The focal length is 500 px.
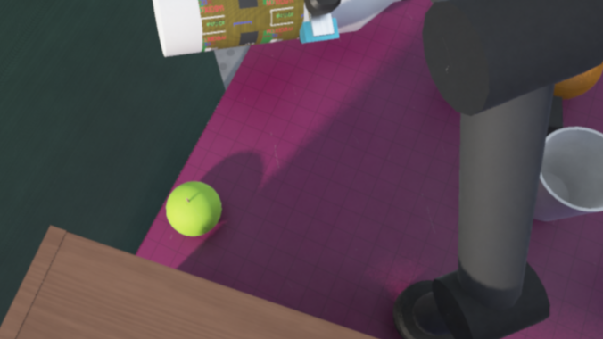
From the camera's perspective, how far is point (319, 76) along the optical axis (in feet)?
2.108

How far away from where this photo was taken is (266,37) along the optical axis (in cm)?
55.6

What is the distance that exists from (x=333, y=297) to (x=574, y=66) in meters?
0.388

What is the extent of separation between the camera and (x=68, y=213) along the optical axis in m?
0.910

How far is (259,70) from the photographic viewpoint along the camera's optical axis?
0.645 m

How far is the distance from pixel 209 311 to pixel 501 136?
0.182 m

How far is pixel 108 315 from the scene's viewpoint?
11.11 inches

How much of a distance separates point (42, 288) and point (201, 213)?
244 mm

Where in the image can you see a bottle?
[259, 4]

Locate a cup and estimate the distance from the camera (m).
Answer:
(581, 174), 0.562 m

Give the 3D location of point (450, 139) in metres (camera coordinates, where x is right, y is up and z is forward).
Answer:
(0.178, 0.036, 0.612)

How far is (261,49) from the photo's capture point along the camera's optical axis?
657 millimetres

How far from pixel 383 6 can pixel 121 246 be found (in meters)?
0.891

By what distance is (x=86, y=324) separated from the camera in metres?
0.280

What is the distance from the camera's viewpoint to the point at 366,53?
65.4 centimetres

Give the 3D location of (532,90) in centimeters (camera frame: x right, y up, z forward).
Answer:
(9.9, 3.4, 21.9)
